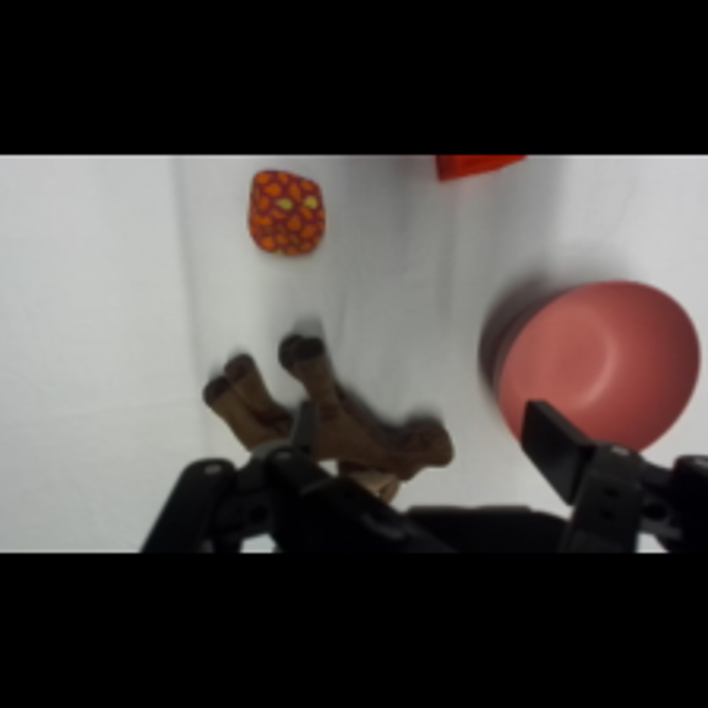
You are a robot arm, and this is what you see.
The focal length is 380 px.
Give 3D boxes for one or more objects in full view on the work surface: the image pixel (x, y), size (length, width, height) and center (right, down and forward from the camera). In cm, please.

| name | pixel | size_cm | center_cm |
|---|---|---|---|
| orange patterned beanbag | [286, 210] | [6.6, 6.2, 4.0] | [-5.5, -11.9, 33.2] |

